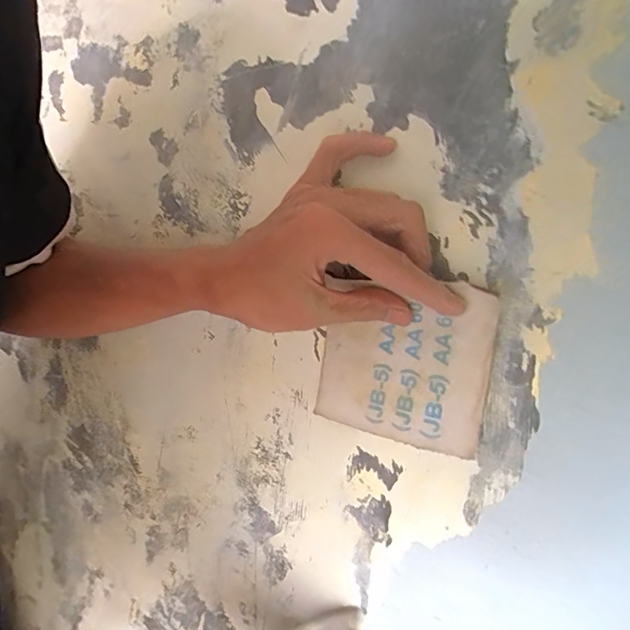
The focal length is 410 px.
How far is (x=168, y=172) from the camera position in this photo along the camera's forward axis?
0.309 m

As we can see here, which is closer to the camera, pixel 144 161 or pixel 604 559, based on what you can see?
pixel 604 559

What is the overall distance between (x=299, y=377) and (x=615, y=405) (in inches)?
7.12

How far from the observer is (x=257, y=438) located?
0.303 meters

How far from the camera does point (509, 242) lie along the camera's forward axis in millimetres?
218

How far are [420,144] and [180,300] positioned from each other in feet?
0.548

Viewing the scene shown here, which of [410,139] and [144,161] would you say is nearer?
[410,139]

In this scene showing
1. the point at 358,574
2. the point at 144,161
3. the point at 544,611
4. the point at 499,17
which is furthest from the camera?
the point at 144,161

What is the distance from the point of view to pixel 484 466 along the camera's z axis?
23.8 centimetres

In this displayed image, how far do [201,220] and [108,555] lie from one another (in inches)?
13.13

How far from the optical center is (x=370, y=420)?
0.253 metres

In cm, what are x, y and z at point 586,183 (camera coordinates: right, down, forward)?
(13.1, -6.4, 19.7)

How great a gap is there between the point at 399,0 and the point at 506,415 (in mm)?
237

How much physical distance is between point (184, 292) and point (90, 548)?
325 mm

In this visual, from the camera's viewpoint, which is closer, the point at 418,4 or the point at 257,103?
the point at 418,4

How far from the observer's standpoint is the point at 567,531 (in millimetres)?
222

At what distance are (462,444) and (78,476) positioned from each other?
1.192 feet

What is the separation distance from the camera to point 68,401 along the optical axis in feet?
1.273

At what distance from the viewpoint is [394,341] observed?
249mm

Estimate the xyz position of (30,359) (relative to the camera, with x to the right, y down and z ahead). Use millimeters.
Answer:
(-283, 45, 406)

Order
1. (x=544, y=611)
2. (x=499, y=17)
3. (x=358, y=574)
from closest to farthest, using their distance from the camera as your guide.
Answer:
1. (x=499, y=17)
2. (x=544, y=611)
3. (x=358, y=574)

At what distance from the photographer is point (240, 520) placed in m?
0.318

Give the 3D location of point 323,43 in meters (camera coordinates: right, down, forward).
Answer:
(0.005, -0.165, 0.248)
